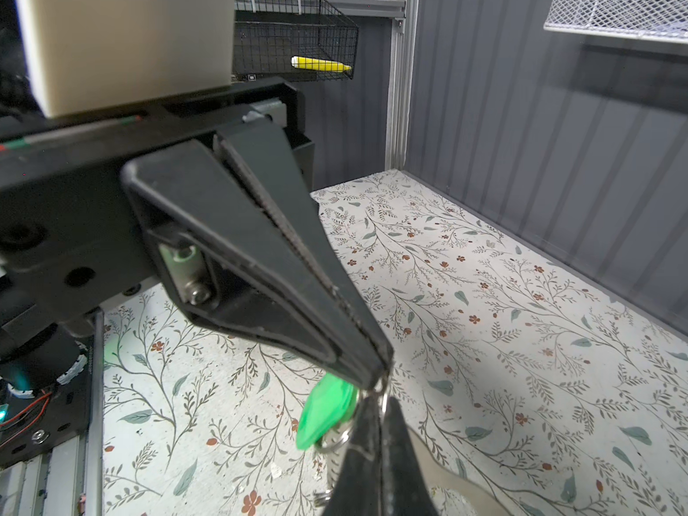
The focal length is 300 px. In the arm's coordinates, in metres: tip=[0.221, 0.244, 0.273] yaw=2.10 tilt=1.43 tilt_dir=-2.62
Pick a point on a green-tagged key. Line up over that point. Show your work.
Green-tagged key: at (342, 395)
Spot straight below the gripper: (377, 414)
Offset right in the picture ≈ -0.012 m
Offset up in the picture ≈ 0.007 m
Picture right, in the arm's axes = (cos(yaw), sin(yaw)) = (cos(2.10), sin(2.10)) = (-0.505, 0.863)
Picture up, in the arm's axes = (-sin(yaw), cos(yaw)) = (-0.863, -0.505)
Move = offset right × picture right + offset up × picture up = -0.012 × (-0.505, 0.863) + 0.007 × (-0.863, -0.505) = (0.000, -0.014) m
Goal = tip + move = (0.221, 0.244) + (0.000, -0.014) = (0.221, 0.230) m
Distance to move = √(0.000² + (-0.014)²) = 0.014 m
Lined up before the move (within 0.02 m)? 0.014 < 0.02, so yes
